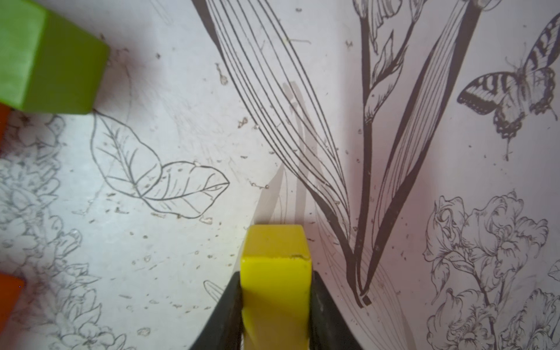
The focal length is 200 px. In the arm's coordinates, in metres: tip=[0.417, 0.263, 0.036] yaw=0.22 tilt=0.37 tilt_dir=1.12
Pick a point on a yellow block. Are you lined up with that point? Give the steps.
Yellow block: at (277, 267)
Going straight down, the gripper lands at: (276, 283)
Error right in the image: about -0.003 m
Error up in the image: about 0.015 m
Image right, in the arm's axes = (cos(yaw), sin(yaw)) = (cos(0.22), sin(0.22)) = (0.976, 0.218)
Image up, in the arm's axes = (-sin(yaw), cos(yaw)) = (-0.218, 0.976)
Move = error right * image right + error up * image up = -0.003 * (0.976, 0.218) + 0.015 * (-0.218, 0.976) = (-0.006, 0.014) m
Target = tip + move = (0.417, 0.263) + (-0.006, 0.014) = (0.411, 0.277) m
Distance to move = sqrt((-0.006)^2 + 0.014^2) = 0.015 m
Lined up (within 0.02 m)? 0.015 < 0.02, so yes
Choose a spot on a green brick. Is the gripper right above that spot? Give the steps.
Green brick: at (53, 57)
Going straight down, the gripper lands at: (276, 283)
Error right in the image: about -0.075 m
Error up in the image: about 0.089 m
Image right, in the arm's axes = (cos(yaw), sin(yaw)) = (cos(0.22), sin(0.22)) = (0.976, 0.218)
Image up, in the arm's axes = (-sin(yaw), cos(yaw)) = (-0.218, 0.976)
Move = error right * image right + error up * image up = -0.075 * (0.976, 0.218) + 0.089 * (-0.218, 0.976) = (-0.093, 0.071) m
Target = tip + move = (0.417, 0.263) + (-0.093, 0.071) = (0.324, 0.334) m
Distance to move = sqrt((-0.093)^2 + 0.071^2) = 0.117 m
Lined up (within 0.02 m)? 0.117 >= 0.02, so no
